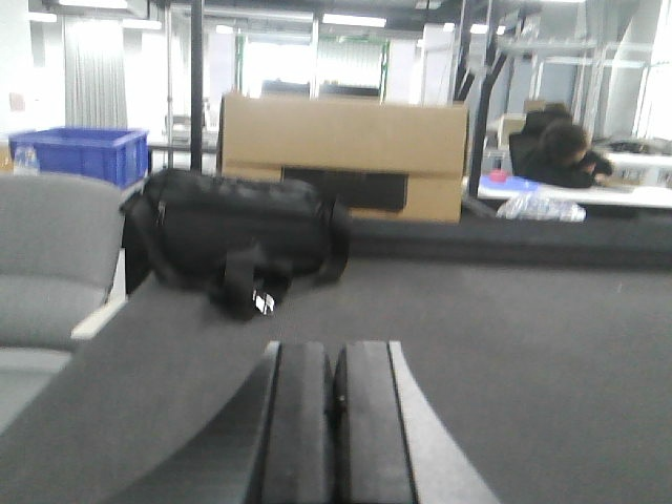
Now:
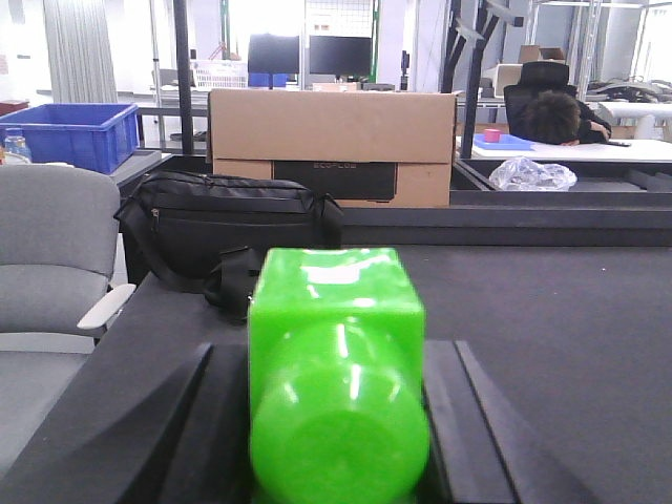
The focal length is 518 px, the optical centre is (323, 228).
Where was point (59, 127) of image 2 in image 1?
[69, 143]
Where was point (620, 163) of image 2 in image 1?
[627, 206]
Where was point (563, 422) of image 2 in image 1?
[589, 418]
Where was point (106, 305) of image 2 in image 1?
[101, 314]
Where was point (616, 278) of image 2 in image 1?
[634, 295]
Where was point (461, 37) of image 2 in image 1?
[469, 75]
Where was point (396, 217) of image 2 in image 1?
[406, 229]
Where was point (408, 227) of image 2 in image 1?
[418, 240]
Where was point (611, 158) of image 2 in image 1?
[618, 200]
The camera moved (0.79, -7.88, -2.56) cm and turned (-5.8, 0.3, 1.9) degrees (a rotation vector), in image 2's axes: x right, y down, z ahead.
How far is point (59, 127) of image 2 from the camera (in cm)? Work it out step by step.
Same point in image 1: (69, 143)
Lens distortion: small
Without the rotation = (69, 143) rotated by (5.8, -0.3, -1.9) degrees = (57, 97)
Shift in y = 97 − 127 = -30 px
Pixels from centre = 97 − 228 = -131 px
Depth = (focal length × move down − pixels from centre × move ahead) ÷ shift = (518 × (-7.88) − (-131) × (-2.56)) ÷ (-30) = (-4081.84 − 335.36) ÷ (-30) = -4417.2 ÷ (-30) = 147.2 cm
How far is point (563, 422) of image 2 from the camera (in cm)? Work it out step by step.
Same point in image 1: (589, 418)
Lens distortion: small
Without the rotation = (589, 418) rotated by (5.8, -0.3, -1.9) degrees = (583, 352)
Shift in y = 352 − 422 = -70 px
Pixels from centre = 352 − 228 = 124 px
Depth = (focal length × move down − pixels from centre × move ahead) ÷ shift = (518 × (-7.88) − 124 × (-2.56)) ÷ (-70) = (-4081.84 − (-317.44)) ÷ (-70) = -3764.4 ÷ (-70) = 53.8 cm
